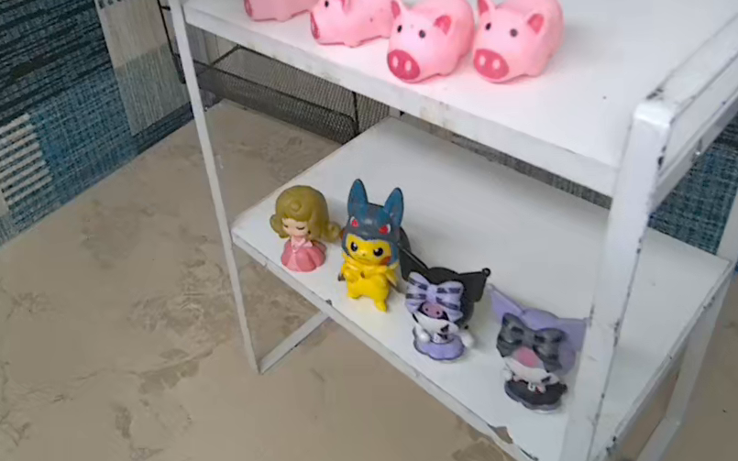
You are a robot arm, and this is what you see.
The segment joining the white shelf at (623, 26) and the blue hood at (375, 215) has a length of 16.6 cm.
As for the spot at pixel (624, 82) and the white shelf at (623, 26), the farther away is the white shelf at (623, 26).
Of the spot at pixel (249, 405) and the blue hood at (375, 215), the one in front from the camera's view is the blue hood at (375, 215).
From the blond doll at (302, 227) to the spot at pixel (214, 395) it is 22.4 cm.
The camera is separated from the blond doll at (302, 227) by 42.0 cm.
